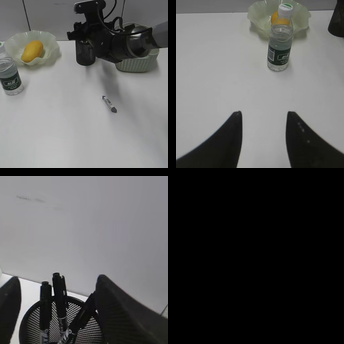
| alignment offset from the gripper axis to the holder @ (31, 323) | Left 30 mm, down 70 mm |
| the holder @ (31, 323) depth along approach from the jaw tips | 37 mm |
